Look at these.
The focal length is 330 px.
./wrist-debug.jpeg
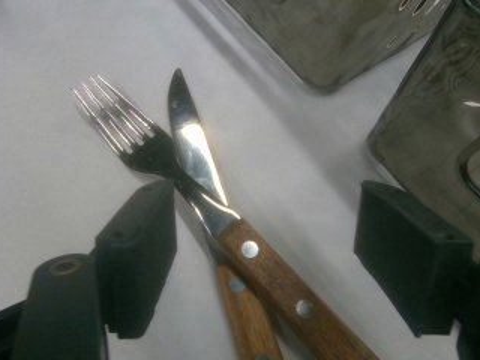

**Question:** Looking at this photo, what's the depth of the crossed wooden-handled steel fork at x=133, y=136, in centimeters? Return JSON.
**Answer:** {"estimate_cm": 15.9}

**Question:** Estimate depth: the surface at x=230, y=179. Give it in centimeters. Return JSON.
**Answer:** {"estimate_cm": 15.0}

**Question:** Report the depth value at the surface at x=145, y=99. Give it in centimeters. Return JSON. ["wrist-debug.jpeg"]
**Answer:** {"estimate_cm": 16.9}

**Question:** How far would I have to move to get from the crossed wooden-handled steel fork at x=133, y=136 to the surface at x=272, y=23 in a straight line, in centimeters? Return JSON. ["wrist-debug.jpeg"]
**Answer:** {"estimate_cm": 9.0}

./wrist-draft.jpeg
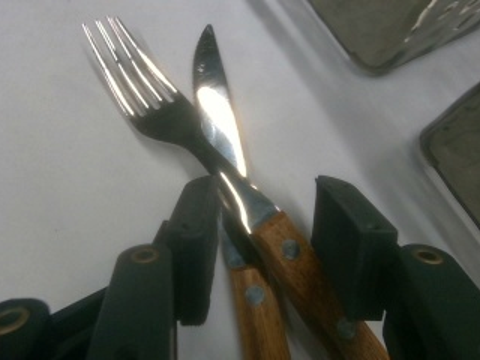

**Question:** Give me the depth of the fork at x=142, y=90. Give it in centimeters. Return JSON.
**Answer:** {"estimate_cm": 13.7}

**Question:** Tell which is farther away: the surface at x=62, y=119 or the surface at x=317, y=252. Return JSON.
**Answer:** {"estimate": "surface at x=62, y=119"}

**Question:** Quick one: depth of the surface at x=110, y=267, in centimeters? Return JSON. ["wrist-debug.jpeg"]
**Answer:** {"estimate_cm": 6.5}

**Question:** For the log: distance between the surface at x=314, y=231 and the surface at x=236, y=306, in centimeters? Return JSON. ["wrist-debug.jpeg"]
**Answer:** {"estimate_cm": 4.6}

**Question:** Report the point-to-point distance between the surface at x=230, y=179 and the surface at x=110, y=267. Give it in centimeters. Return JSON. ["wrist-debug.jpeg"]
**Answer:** {"estimate_cm": 8.9}

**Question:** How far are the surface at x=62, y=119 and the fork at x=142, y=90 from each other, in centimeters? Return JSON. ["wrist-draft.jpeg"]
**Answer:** {"estimate_cm": 3.5}

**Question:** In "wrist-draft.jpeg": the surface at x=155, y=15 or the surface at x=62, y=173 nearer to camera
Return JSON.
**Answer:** {"estimate": "surface at x=62, y=173"}

